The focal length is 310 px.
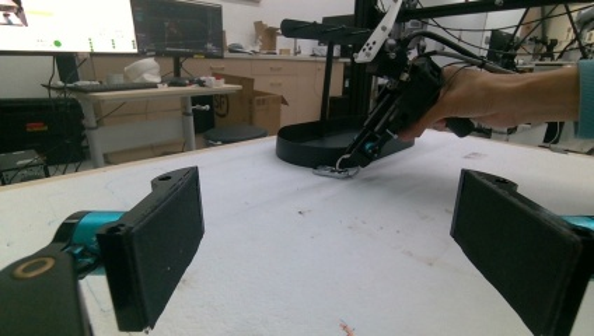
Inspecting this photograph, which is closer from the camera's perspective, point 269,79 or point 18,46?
point 18,46

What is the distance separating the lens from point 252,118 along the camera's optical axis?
6.781 feet

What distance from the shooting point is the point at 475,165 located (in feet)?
1.627

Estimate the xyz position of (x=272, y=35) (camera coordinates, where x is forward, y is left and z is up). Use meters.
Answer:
(2.562, 0.209, 1.121)

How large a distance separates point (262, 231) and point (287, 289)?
0.271ft

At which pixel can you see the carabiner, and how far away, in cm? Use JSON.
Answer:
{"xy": [335, 170], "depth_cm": 41.2}

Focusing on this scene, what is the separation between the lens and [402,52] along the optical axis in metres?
0.335

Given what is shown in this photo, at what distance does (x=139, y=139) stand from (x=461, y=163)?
1696mm

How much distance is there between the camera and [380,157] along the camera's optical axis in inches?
19.44

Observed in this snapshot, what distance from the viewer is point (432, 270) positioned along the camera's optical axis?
22.7 centimetres

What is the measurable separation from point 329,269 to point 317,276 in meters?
0.013

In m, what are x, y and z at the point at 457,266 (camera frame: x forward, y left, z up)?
(0.234, -0.124, -0.076)

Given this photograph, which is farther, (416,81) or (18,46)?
(18,46)

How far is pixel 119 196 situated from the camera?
345 mm

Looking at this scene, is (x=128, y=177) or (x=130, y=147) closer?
(x=128, y=177)

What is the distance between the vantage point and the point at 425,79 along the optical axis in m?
0.318

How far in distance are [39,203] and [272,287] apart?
0.921 feet

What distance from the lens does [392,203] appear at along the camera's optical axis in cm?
35.2
